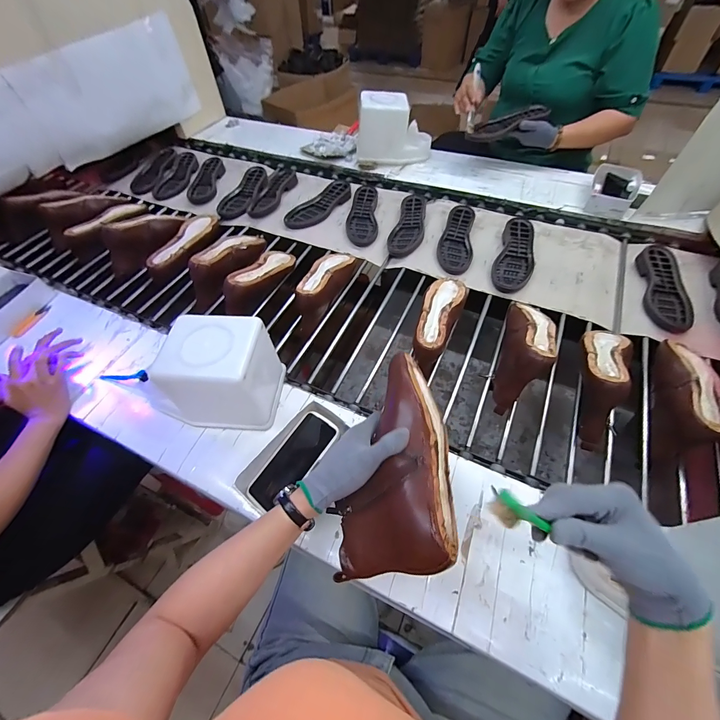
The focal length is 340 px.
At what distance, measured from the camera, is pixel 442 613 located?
0.451 meters

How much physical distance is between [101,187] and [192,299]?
0.878 m

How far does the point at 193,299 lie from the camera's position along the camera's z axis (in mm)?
878

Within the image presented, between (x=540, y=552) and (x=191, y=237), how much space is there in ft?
3.442

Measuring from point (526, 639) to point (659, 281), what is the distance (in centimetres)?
82.7

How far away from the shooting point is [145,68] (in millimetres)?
1181

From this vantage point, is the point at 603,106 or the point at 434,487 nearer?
the point at 434,487

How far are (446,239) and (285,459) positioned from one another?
72.6 cm

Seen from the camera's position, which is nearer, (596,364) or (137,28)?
(596,364)

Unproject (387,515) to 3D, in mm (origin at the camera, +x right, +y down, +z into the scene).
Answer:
(30, 169, 365)

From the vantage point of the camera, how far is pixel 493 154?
1.205m

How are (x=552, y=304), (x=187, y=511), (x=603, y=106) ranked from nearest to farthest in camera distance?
(x=552, y=304) < (x=603, y=106) < (x=187, y=511)

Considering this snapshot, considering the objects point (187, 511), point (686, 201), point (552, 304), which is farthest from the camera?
point (187, 511)

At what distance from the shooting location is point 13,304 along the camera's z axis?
79.9 centimetres

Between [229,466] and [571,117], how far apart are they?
146.2 centimetres

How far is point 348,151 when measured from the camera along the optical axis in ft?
4.020

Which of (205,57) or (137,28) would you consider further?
(205,57)

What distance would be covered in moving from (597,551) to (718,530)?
9.59 inches

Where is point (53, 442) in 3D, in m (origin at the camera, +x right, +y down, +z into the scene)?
(-0.566, 0.153, 0.621)

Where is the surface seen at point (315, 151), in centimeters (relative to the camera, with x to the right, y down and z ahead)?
(-16.5, -77.4, 124.7)

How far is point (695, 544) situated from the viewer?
40.5cm

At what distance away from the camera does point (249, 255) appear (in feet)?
2.997

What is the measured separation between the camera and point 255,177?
3.887 feet
